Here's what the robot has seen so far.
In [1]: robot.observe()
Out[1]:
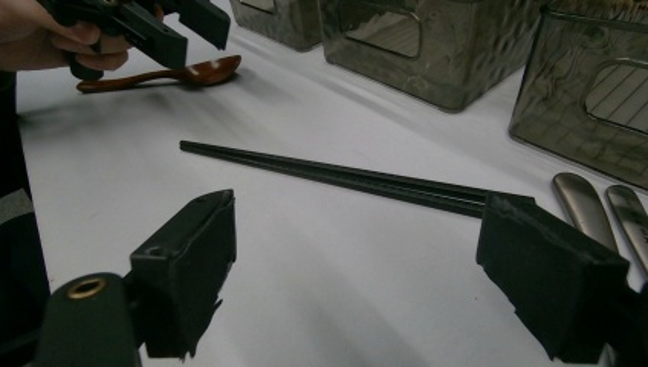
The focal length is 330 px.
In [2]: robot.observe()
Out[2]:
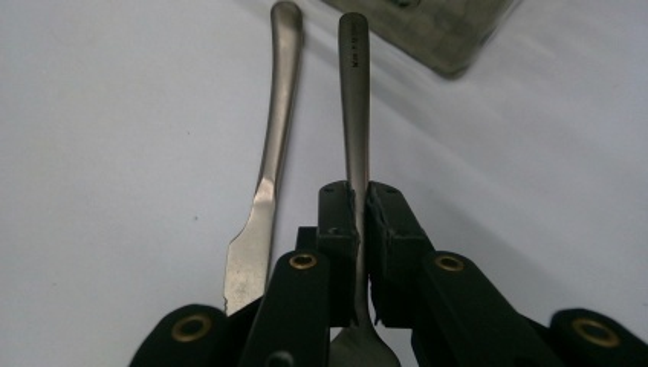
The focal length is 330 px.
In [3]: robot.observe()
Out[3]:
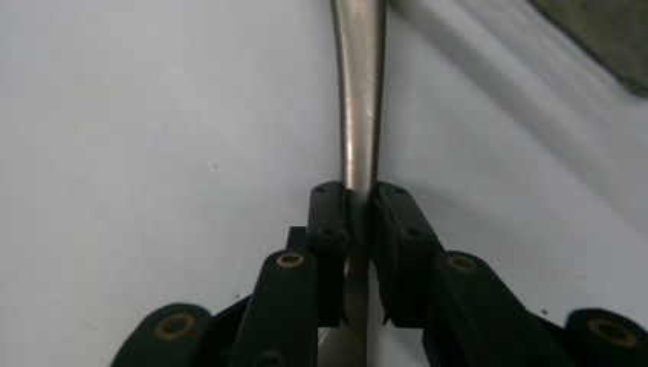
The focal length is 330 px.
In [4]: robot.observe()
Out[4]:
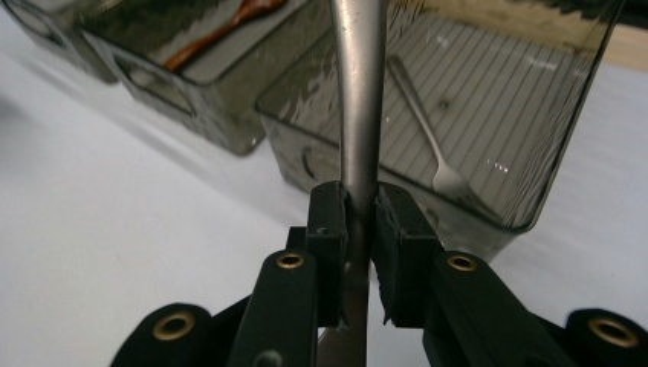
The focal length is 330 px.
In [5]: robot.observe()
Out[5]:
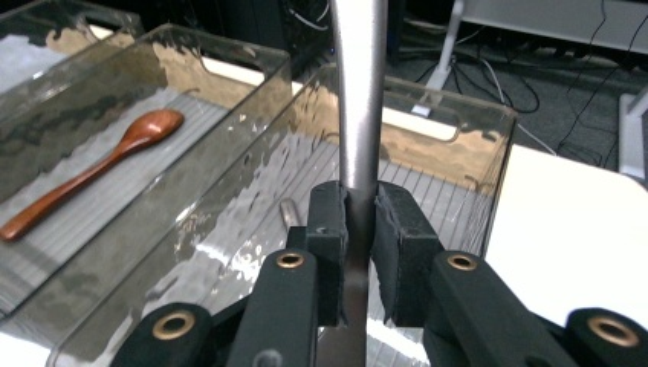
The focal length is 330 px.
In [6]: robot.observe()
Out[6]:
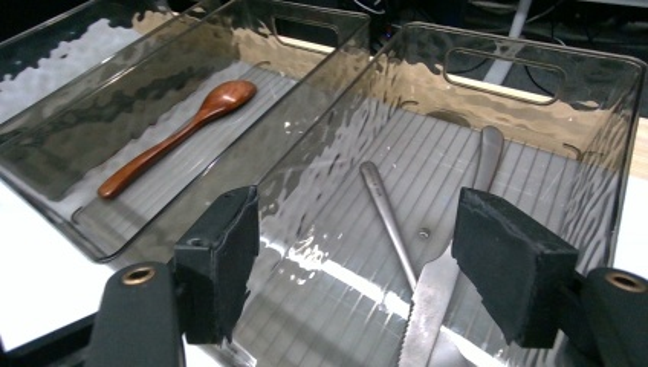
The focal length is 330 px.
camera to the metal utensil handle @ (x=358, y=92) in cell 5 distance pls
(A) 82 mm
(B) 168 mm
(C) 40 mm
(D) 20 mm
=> A
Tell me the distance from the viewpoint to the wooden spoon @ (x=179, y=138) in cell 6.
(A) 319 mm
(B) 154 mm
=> A
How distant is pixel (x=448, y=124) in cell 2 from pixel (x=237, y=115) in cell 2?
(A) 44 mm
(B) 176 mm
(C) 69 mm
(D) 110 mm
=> D
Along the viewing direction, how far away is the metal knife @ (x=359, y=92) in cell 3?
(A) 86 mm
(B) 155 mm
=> A
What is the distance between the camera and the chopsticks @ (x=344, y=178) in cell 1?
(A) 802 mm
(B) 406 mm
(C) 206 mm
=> C
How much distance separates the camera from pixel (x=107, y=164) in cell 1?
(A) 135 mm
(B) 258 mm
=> B
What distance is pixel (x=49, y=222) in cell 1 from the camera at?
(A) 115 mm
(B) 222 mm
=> B
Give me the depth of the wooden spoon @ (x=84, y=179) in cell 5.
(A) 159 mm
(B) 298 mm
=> B
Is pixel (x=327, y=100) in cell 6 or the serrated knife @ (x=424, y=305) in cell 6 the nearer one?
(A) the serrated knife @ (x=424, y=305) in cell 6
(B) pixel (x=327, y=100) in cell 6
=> A
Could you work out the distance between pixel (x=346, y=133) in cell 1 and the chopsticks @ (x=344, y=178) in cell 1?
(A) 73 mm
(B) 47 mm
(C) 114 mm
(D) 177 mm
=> B
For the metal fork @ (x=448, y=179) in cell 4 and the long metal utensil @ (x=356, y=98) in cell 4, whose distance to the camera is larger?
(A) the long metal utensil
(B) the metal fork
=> B
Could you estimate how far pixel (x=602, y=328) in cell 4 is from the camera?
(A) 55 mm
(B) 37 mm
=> A
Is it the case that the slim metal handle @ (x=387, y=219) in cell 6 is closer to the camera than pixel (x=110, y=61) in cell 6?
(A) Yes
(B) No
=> A
